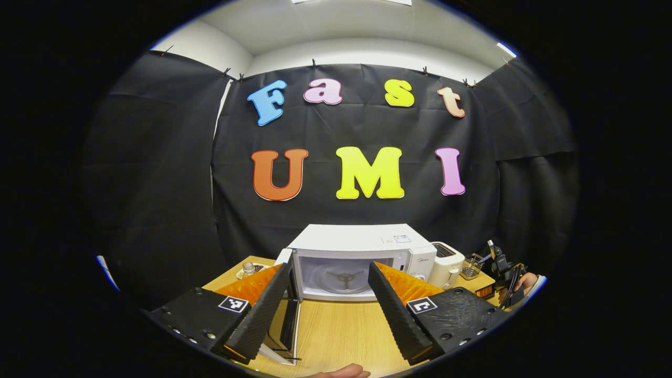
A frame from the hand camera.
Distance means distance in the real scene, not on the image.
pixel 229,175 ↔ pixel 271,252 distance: 515 millimeters
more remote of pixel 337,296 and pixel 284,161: Pixel 284,161
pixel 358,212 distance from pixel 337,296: 458 millimeters
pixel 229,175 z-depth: 769 millimeters
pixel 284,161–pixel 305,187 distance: 183 millimeters
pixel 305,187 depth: 798 millimeters
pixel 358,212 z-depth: 788 millimeters
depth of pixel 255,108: 808 millimeters
